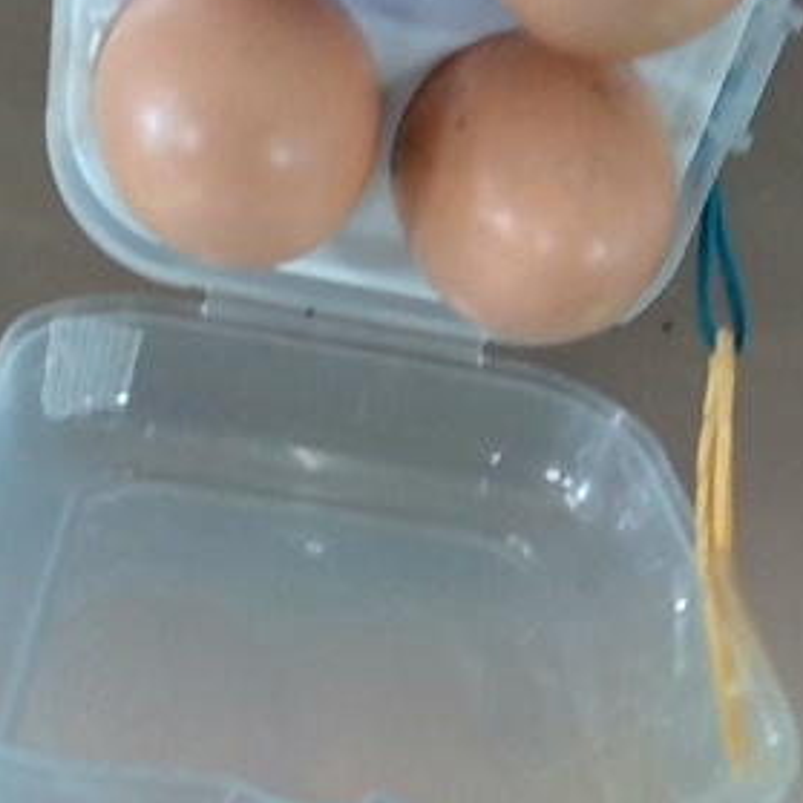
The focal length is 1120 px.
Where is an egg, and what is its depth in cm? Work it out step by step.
Position in the image: (240, 110)
Edge pixels: (97, 67), (376, 160)
Size in pixels = √((376 − 97)² + (160 − 67)²) = 294 px
Physical size ≈ 4.1 cm
Distance from the camera = focal length × physical size / size in pixels = 1120 × 4.1 / 294 = 15.6 cm
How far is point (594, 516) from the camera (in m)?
0.194
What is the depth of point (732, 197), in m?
0.212
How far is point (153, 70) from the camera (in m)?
0.152
